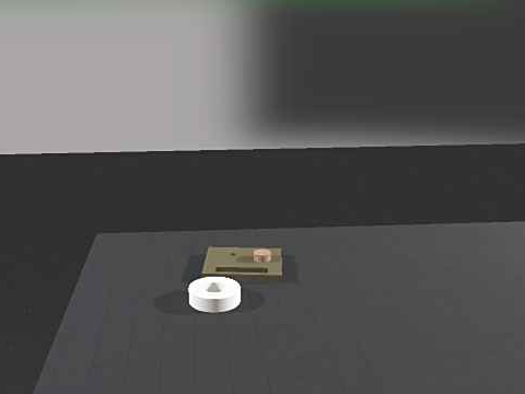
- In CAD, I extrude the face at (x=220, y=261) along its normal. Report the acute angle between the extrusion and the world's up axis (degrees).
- 0 degrees
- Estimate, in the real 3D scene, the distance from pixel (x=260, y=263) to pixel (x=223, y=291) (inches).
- 4.8 inches
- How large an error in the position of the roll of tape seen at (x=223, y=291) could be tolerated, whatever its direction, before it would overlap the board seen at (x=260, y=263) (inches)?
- 1.0 inches
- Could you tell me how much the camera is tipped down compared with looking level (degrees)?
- 17 degrees
